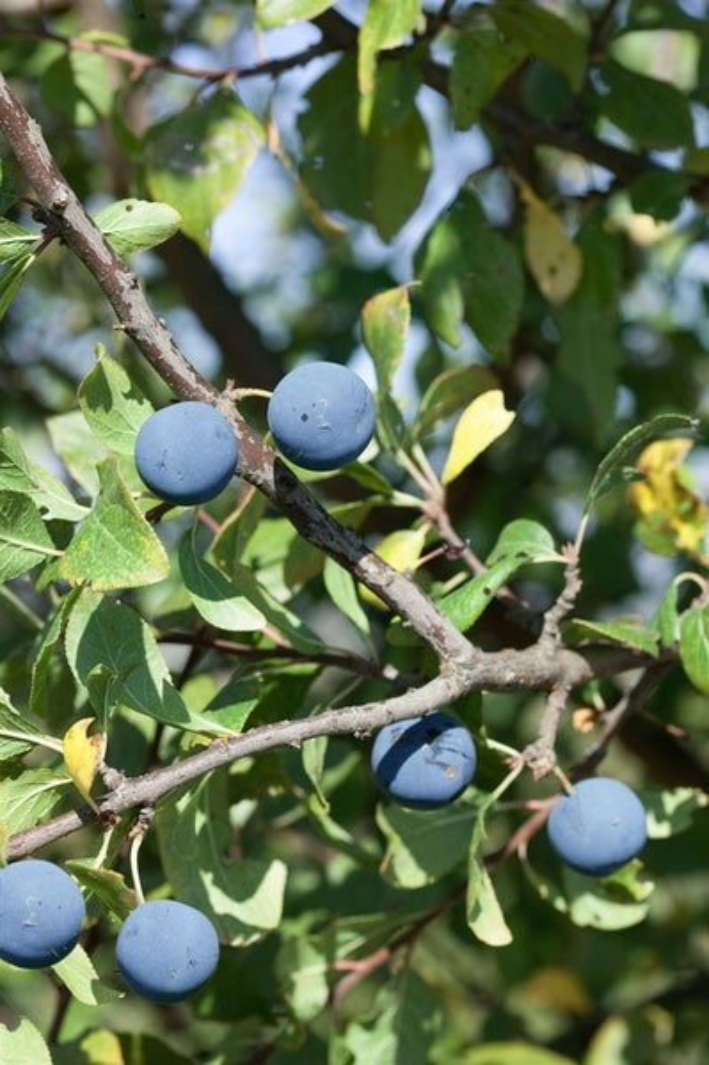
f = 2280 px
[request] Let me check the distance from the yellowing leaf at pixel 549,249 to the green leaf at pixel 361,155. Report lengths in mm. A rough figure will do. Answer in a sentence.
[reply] The real-world distance between the yellowing leaf at pixel 549,249 and the green leaf at pixel 361,155 is approximately 37 mm.
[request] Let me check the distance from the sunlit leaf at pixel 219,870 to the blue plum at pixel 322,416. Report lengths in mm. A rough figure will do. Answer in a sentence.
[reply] The real-world distance between the sunlit leaf at pixel 219,870 and the blue plum at pixel 322,416 is approximately 74 mm.
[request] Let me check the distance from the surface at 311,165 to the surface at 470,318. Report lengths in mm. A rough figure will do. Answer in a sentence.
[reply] The real-world distance between the surface at 311,165 and the surface at 470,318 is approximately 42 mm.
